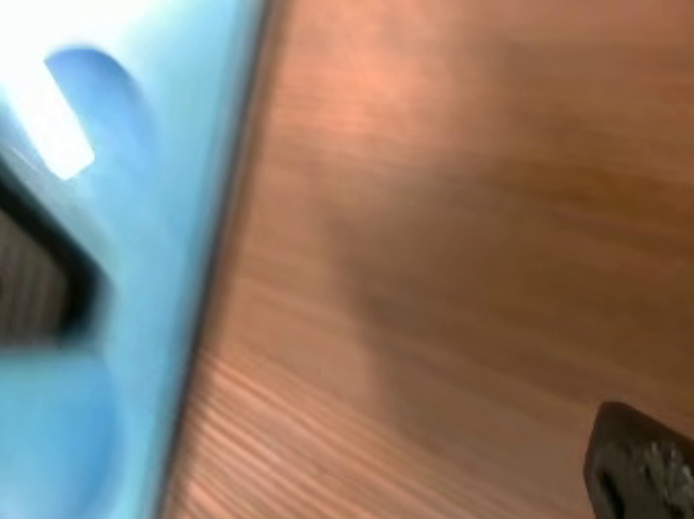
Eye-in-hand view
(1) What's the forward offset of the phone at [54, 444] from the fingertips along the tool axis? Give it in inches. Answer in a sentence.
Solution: The forward distance from the fingertips along the gripper's pointing direction to the phone at [54, 444] is 0.6 in.
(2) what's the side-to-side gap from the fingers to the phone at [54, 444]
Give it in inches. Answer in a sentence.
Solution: The side offset from the fingertips to the phone at [54, 444] works out to 1.5 in to the left.
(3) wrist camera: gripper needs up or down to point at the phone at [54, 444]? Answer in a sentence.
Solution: In image space, the end effector points at the phone at [54, 444] after moving down.
